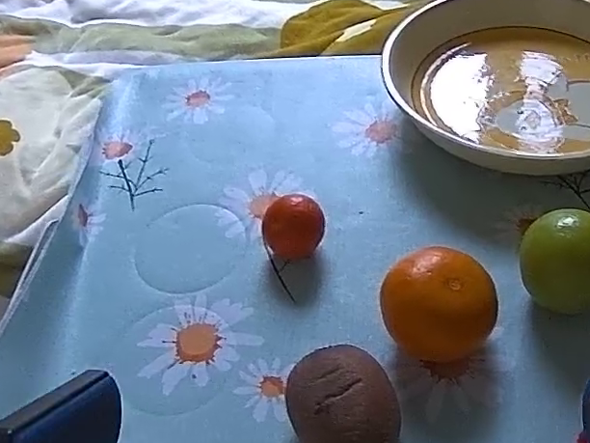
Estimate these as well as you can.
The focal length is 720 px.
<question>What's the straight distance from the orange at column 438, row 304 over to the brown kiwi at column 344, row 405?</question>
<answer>About 6.5 centimetres, straight-line.</answer>
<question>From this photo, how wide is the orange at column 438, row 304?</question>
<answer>Just about 5.9 centimetres.</answer>
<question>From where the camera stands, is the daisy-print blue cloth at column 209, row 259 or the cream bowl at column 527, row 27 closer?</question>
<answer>Should be the daisy-print blue cloth.</answer>
